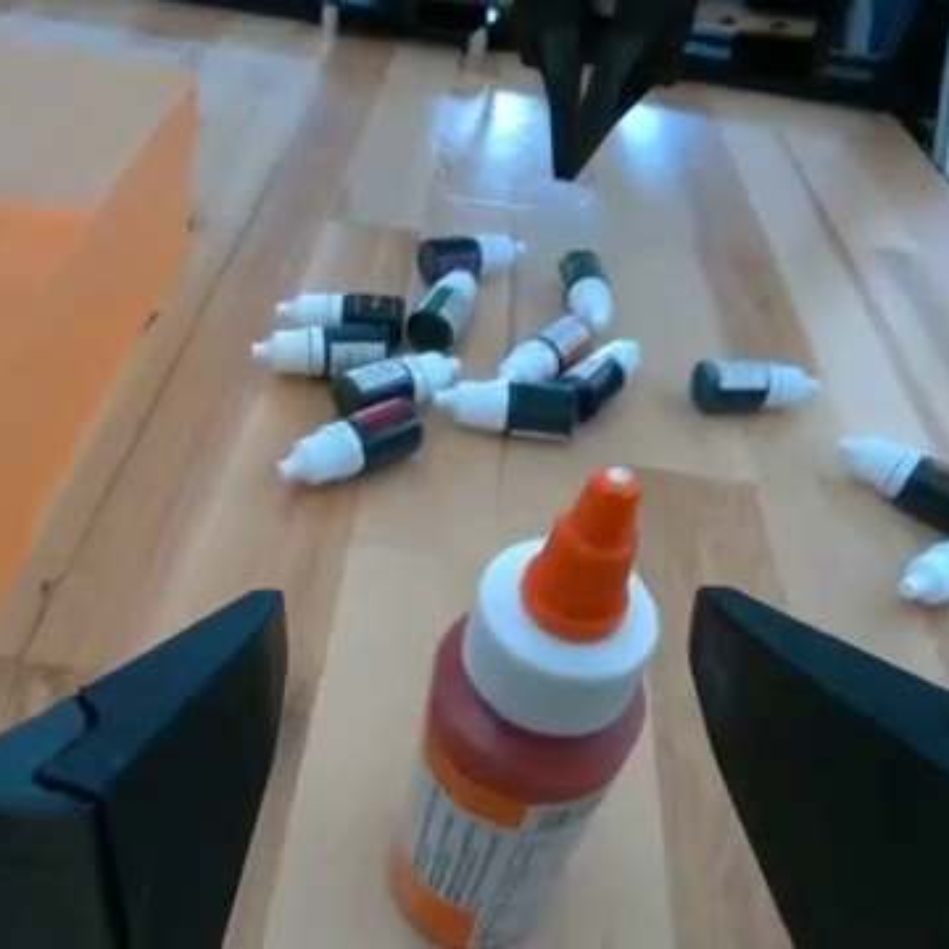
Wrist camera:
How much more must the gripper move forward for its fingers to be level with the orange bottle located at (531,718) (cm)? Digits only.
0.7

